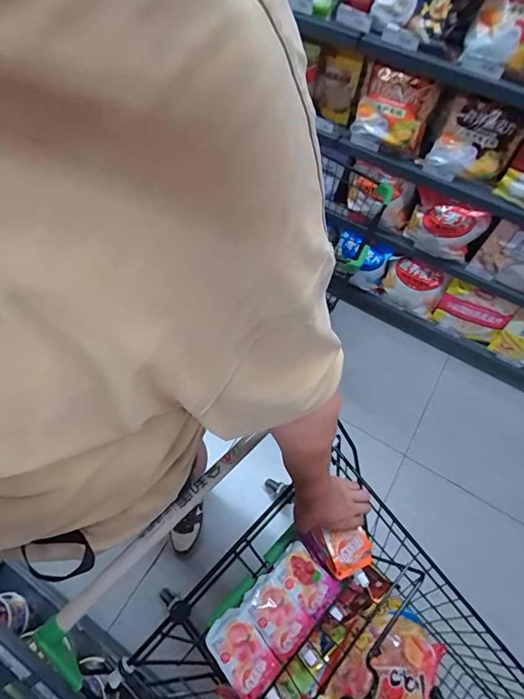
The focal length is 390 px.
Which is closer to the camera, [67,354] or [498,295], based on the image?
[67,354]

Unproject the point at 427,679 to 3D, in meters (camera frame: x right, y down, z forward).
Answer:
(0.316, 0.630, 0.751)

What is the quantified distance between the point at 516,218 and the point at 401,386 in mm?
921

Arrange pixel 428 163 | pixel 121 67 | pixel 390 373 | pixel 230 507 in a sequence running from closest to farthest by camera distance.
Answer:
pixel 121 67 < pixel 428 163 < pixel 230 507 < pixel 390 373

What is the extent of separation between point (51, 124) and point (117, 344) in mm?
124

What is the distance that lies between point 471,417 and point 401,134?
1.23m

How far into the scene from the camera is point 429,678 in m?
0.75

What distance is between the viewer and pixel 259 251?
228mm

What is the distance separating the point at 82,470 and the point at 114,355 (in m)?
0.17

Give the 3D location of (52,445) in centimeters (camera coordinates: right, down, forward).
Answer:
(-15.5, 7.1, 29.2)

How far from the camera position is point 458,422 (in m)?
1.80

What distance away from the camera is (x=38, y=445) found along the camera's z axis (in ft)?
0.93

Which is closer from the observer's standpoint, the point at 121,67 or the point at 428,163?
the point at 121,67

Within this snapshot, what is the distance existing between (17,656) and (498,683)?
1038 mm

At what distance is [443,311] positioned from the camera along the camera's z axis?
1.72 metres

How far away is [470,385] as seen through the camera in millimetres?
1817

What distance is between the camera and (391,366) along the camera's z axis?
1.97 m

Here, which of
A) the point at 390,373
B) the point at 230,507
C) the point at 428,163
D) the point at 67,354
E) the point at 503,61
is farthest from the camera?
the point at 390,373

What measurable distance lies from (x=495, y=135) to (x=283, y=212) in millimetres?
1307

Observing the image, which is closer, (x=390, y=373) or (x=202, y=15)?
(x=202, y=15)

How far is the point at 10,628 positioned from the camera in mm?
1022

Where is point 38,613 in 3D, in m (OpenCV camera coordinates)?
(-0.670, 0.793, 1.180)

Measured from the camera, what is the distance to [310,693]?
0.77m
